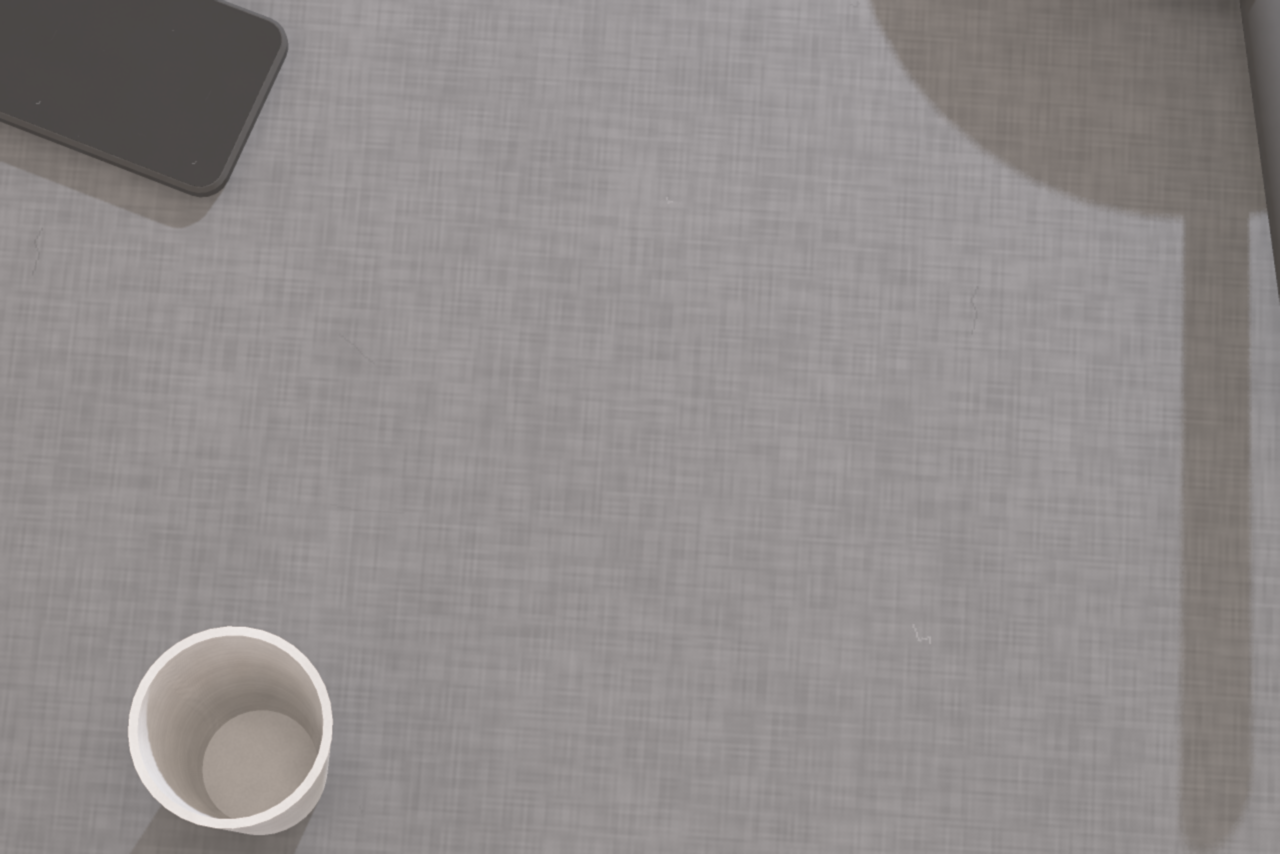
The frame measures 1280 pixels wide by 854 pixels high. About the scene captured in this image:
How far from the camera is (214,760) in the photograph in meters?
1.108

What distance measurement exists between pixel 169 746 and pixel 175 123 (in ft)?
0.820

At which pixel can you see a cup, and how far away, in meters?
(233, 731), 1.110 meters

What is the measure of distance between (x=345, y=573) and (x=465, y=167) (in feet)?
0.539

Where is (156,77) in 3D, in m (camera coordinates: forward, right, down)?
(1.174, -0.185, -0.134)

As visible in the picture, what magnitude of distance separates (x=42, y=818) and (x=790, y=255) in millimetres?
346

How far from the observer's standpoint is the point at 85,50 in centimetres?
117.7

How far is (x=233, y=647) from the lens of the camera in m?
1.045

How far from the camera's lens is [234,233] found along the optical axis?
1166 mm

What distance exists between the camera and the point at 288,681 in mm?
1066

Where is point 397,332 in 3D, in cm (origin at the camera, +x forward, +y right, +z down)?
(115.5, -9.1, -3.6)

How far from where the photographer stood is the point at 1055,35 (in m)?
1.188

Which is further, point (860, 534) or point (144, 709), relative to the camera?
point (860, 534)

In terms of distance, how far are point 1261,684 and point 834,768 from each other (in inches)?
6.27

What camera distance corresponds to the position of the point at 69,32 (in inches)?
46.41

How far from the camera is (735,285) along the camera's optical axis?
1.160 meters

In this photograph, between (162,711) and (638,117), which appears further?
(638,117)
